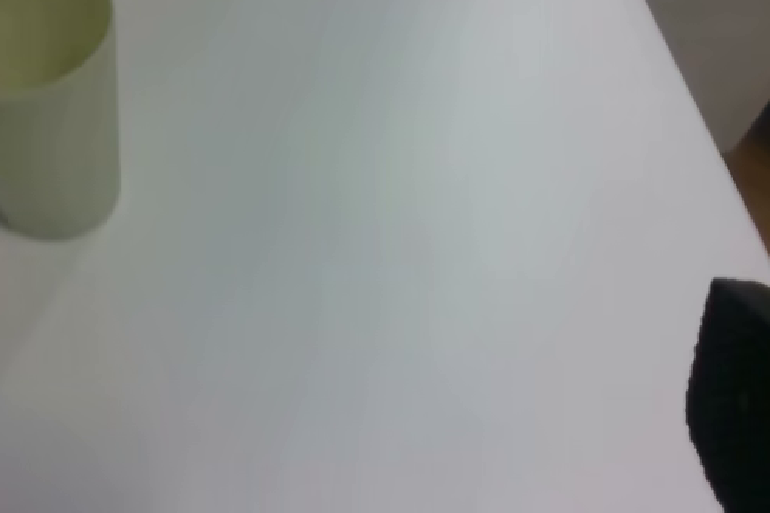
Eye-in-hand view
Prompt: Of the two upright gridlines in a rule-of-thirds overlay, which one, left or right, is closer to the cup?
Response: left

Prompt: Splitting the photo down the middle, which half would be wrong to throw away if the cup is needed, right or left?
Response: left

